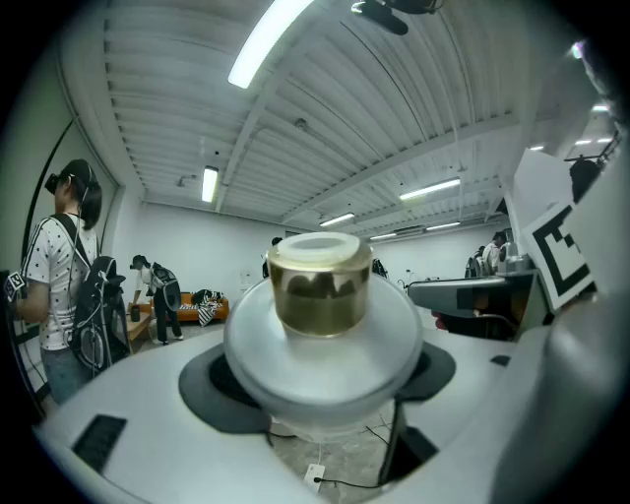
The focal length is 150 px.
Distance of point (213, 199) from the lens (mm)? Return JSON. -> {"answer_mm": 2926}
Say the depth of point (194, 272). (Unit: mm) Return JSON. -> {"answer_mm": 2799}
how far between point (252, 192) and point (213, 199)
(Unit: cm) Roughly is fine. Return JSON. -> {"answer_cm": 103}
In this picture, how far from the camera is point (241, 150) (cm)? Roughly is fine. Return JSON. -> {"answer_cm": 156}
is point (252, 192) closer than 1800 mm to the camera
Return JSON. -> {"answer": false}
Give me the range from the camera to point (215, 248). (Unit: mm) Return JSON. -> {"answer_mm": 3189}
